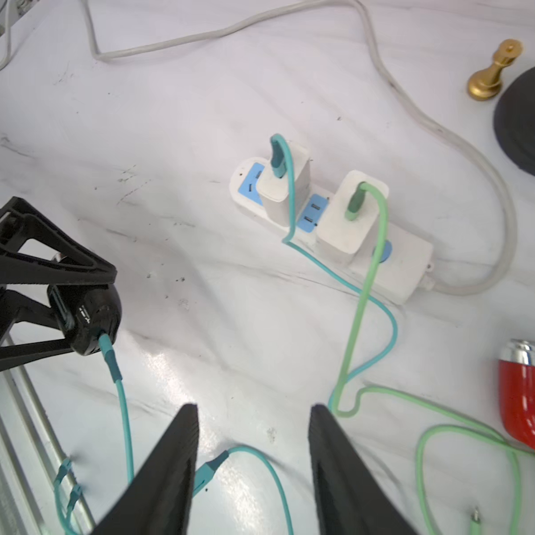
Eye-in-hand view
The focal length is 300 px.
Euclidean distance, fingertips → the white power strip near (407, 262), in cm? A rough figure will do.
20 cm
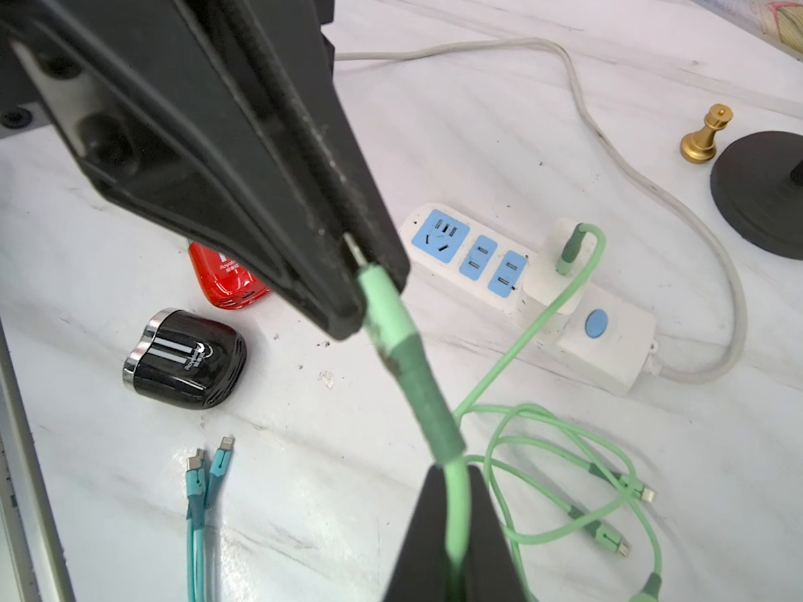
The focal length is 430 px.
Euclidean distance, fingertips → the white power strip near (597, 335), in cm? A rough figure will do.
21 cm
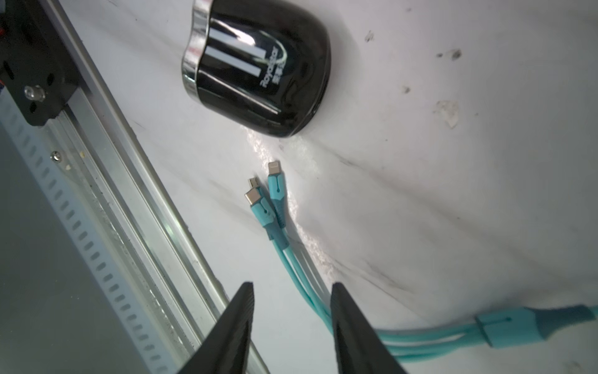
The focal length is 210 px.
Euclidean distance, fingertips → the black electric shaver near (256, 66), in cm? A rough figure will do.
10 cm
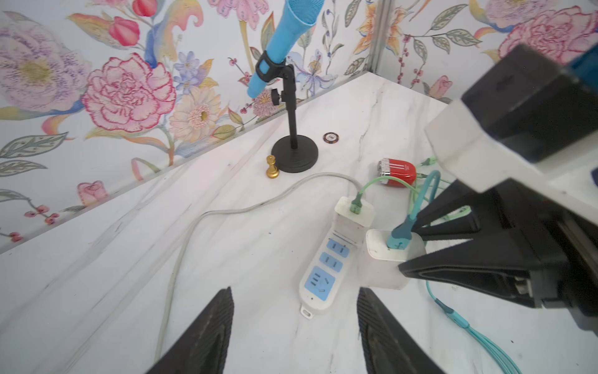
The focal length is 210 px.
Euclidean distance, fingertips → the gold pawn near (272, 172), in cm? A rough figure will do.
37 cm
